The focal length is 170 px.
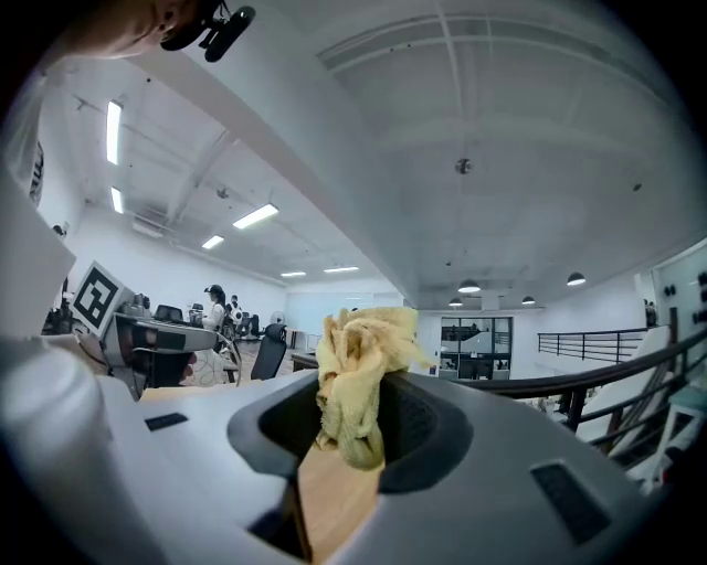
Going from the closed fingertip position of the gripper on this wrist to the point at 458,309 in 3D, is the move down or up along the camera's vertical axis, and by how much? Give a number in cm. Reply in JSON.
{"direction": "down", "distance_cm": 90.0}

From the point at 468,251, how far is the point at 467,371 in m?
4.895

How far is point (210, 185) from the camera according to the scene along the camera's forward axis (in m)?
2.463

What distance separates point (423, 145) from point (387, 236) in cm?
139.5

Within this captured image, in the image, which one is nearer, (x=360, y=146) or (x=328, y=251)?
(x=360, y=146)

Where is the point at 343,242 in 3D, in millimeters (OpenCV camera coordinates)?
(-280, -1241, 4583)

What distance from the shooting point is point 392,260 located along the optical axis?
8.863ft

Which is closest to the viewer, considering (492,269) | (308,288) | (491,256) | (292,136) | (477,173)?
(292,136)

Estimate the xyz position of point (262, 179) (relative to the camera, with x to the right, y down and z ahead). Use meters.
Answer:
(-1.638, -1.942, 2.502)

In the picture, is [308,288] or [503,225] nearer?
[503,225]

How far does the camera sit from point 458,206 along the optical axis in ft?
8.787

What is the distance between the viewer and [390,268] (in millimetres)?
2659

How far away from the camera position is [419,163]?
203.7cm

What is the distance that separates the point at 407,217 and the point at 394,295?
9.042ft

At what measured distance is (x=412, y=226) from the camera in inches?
138.35

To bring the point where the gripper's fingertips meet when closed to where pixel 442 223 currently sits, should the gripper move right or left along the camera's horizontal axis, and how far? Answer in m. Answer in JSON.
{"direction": "right", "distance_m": 1.926}

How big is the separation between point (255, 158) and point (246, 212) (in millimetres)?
1708

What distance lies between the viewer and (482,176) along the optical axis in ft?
6.328

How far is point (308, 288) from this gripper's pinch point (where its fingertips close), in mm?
6277

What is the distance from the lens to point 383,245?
2.264 m

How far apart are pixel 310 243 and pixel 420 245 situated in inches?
118.31

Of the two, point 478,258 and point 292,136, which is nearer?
point 292,136

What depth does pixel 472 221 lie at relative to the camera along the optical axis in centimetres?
293.6

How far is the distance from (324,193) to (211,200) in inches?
145.45

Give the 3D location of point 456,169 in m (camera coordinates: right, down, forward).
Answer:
(1.117, -1.263, 1.411)

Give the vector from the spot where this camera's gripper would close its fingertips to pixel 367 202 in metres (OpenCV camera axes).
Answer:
(0.169, -1.004, 1.661)

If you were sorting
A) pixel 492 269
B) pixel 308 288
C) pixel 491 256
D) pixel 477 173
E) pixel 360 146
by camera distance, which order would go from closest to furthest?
pixel 360 146 < pixel 477 173 < pixel 491 256 < pixel 492 269 < pixel 308 288
